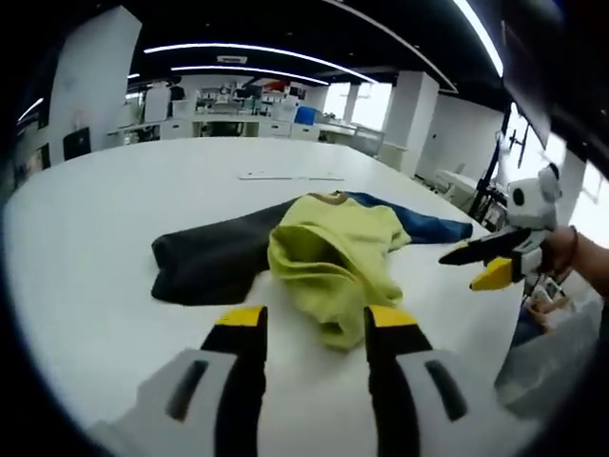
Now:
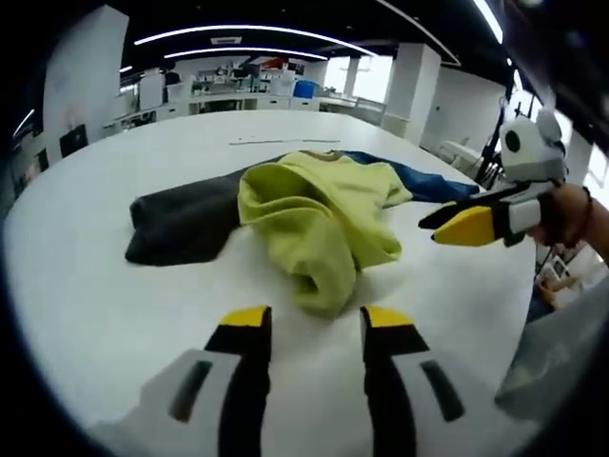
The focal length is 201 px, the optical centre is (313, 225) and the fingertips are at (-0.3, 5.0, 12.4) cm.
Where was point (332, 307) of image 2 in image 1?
[349, 344]
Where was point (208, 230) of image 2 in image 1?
[236, 275]
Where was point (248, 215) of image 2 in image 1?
[280, 270]
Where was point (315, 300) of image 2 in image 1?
[338, 341]
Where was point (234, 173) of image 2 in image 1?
[252, 215]
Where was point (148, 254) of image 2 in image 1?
[175, 294]
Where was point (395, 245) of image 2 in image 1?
[397, 292]
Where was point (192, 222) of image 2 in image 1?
[219, 266]
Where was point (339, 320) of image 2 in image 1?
[353, 352]
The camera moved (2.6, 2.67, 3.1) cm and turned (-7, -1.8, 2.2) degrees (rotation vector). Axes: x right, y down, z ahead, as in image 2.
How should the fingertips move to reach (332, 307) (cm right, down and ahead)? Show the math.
In image 1: (349, 344)
Lens distortion: too large to triangulate
Depth ≈ 13.3 cm
Right of the camera ≈ 1.3 cm
Down from the camera ≈ 5.8 cm
Offset = (right, down, depth) − fingertips = (1.3, 5.8, 13.3) − (-0.3, 5.0, 12.4) = (1.6, 0.8, 0.9) cm
Would closing now pinch that exact spot? maybe
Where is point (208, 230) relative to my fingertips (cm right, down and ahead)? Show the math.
In image 1: (236, 275)
Lens distortion: too large to triangulate
Depth ≈ 17.4 cm
Right of the camera ≈ -10.0 cm
Down from the camera ≈ 0.6 cm
Offset = (right, down, depth) − fingertips = (-10.0, 0.6, 17.4) − (-0.3, 5.0, 12.4) = (-9.7, -4.4, 5.0) cm
Would closing now pinch that exact spot? no
